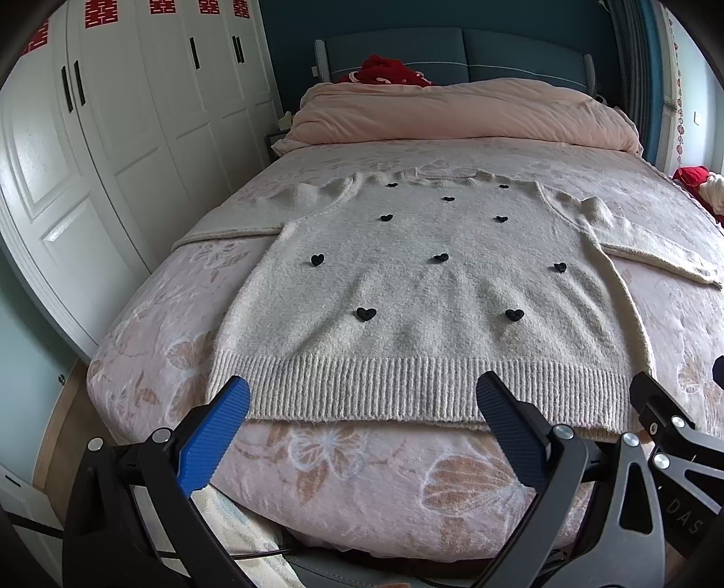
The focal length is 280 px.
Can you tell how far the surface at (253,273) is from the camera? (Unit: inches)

~14.0 inches

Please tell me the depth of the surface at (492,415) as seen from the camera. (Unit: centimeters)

~9.0 centimeters

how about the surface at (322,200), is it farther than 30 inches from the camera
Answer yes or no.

no

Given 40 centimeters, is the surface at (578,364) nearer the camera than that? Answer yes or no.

yes

